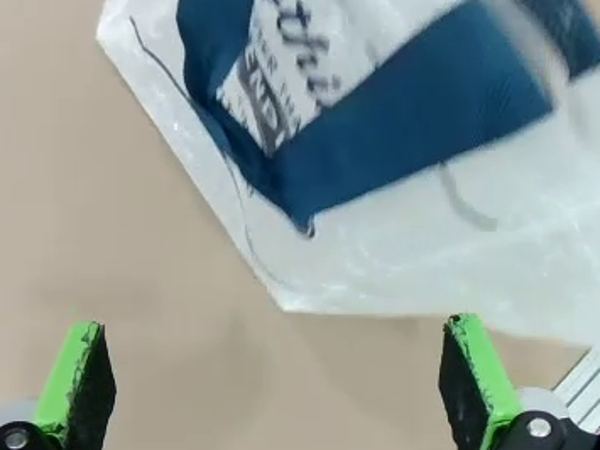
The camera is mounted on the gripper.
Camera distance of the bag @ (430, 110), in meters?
~0.176 meters

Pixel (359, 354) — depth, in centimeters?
~43.7 centimeters

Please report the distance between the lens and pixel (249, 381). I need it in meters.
~0.424 meters

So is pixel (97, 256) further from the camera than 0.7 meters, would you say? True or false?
false

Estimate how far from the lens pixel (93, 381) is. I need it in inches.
~5.0 inches

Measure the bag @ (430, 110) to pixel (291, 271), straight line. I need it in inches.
~9.0 inches

